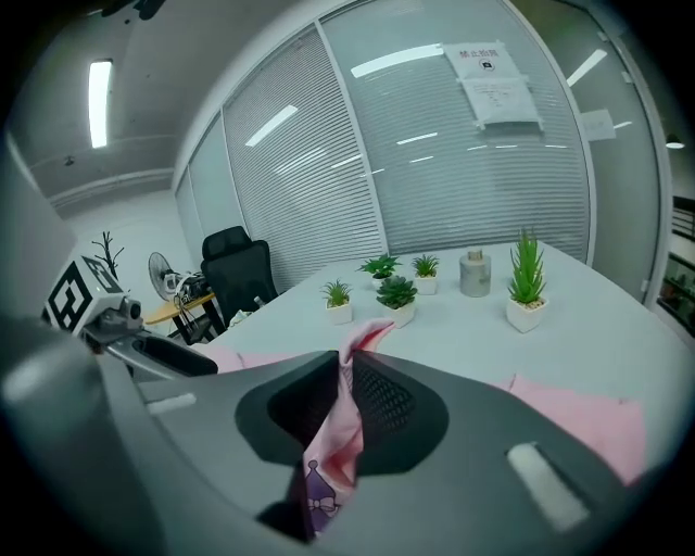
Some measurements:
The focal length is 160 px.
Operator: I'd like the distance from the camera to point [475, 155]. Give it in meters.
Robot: 0.497 m.
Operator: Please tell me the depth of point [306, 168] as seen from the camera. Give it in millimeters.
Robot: 833 mm.
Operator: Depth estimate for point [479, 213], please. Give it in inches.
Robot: 22.7 in.
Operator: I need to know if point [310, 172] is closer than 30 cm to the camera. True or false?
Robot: False.
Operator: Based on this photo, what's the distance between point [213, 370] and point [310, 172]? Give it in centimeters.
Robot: 96.9 cm.
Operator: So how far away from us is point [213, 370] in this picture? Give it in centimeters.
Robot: 15.2 cm.
